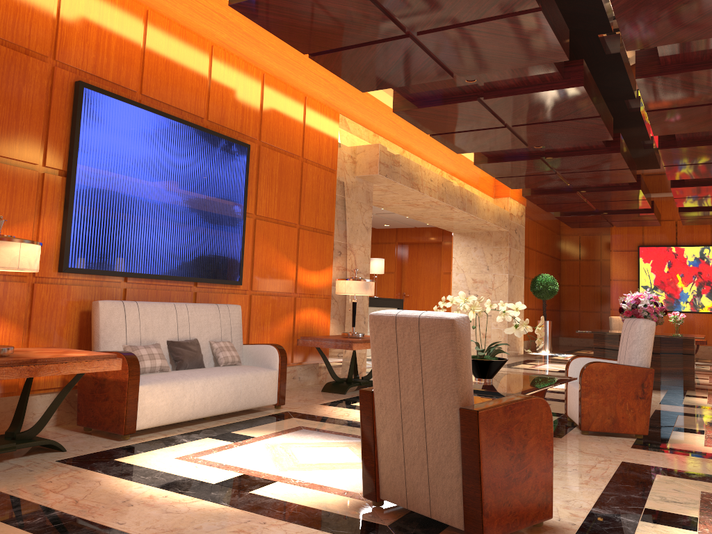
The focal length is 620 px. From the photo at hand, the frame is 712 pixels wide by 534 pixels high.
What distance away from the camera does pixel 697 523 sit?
297 cm

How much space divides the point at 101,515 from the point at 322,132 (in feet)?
18.4

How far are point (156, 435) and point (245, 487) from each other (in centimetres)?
140

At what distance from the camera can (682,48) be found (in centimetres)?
550

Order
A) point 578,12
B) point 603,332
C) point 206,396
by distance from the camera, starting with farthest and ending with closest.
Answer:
point 603,332 → point 578,12 → point 206,396

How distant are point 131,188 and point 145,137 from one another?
0.46 metres

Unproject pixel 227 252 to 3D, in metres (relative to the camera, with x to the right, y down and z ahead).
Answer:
(-1.26, 0.10, 6.05)

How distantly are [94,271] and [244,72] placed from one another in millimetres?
2721

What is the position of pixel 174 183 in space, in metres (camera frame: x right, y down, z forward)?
(-1.61, -0.52, 5.46)

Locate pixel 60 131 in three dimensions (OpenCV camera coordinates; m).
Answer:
(-2.19, -0.82, 4.57)

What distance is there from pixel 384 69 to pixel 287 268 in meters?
2.45

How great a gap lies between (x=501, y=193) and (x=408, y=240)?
129 inches

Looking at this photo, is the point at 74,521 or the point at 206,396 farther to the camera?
the point at 206,396

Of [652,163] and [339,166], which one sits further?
[652,163]

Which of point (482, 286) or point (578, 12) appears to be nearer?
point (578, 12)

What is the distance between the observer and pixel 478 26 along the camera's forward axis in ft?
16.5

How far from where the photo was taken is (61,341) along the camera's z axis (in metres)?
4.55

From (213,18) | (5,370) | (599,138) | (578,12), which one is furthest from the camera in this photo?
(599,138)

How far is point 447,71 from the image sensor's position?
19.8 ft

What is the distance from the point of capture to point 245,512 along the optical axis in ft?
9.41

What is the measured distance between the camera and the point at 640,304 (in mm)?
8910

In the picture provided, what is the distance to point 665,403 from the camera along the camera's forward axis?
7.08 m

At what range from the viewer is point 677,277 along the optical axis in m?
15.9
